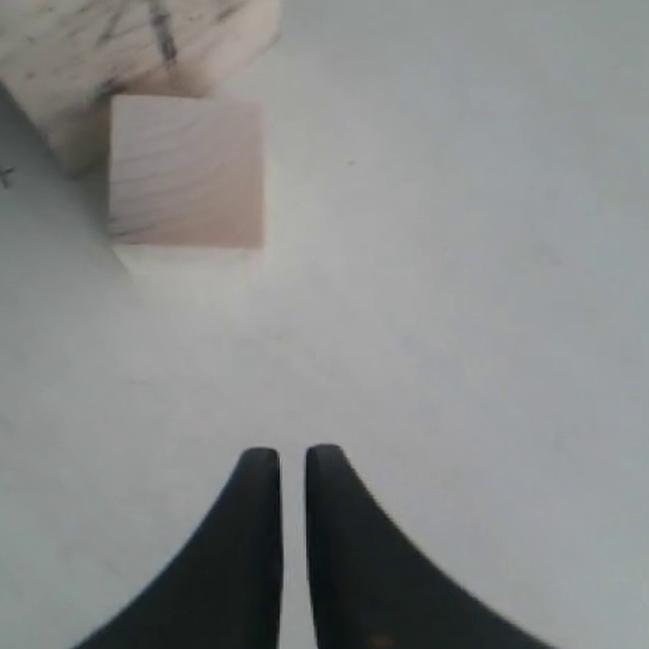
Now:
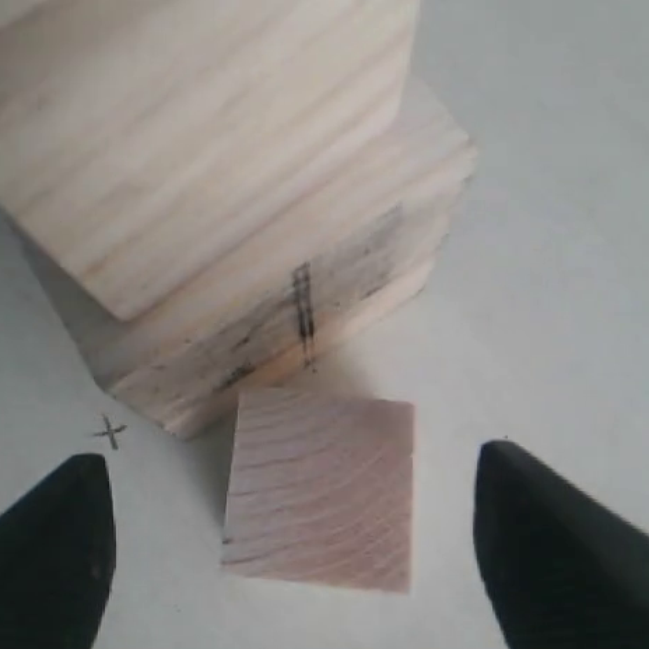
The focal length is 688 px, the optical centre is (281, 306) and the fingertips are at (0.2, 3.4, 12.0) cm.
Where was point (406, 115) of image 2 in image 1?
out of view
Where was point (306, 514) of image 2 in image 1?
[178, 195]
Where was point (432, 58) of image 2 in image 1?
out of view
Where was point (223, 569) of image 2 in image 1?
[111, 243]
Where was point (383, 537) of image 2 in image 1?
[241, 209]
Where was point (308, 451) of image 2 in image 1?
[176, 145]
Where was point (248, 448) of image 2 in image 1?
[124, 145]
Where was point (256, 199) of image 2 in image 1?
out of view
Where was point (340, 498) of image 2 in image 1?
[205, 182]
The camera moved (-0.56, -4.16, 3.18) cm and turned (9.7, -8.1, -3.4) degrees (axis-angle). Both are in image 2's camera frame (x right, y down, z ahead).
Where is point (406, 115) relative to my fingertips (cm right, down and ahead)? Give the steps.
In image 1: out of view, so can't triangulate
Estimated depth ~ 12.5 cm
Right of the camera = (x - centre x) * depth / focal length = (406 - 281) * 12.5 / 688 = 2.3 cm
Down from the camera = (y - centre y) * depth / focal length = (115 - 306) * 12.5 / 688 = -3.5 cm
Offset = (right, down, depth) - fingertips = (2.3, -3.5, 12.5) - (0.2, 3.4, 12.0) = (2.1, -6.9, 0.5) cm
Between the fingers? no
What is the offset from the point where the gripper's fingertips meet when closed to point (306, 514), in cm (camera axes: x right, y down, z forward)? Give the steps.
In image 1: (178, 195)
Lens distortion: small
With the camera's turn undone = (178, 195) rotated by (-9.7, 8.1, 3.4) degrees = (280, 310)
Disparity in y = 310 - 514 = -204 px
Pixels from centre = 310 - 306 = 4 px
Depth = (focal length * move down - pixels from centre * move ahead) / disparity = (688 * (-4.16) - 4 * 3.18) / (-204) = (-2862.08 - 12.72) / (-204) = -2874.8 / (-204) = 14.1 cm
Right of the camera = (x - centre x) * depth / focal length = (306 - 281) * 14.1 / 688 = 0.5 cm
Down from the camera = (y - centre y) * depth / focal length = (514 - 306) * 14.1 / 688 = 4.3 cm
Offset = (right, down, depth) - fingertips = (0.5, 4.3, 14.1) - (0.2, 3.4, 12.0) = (0.3, 0.9, 2.1) cm
Between the fingers? no
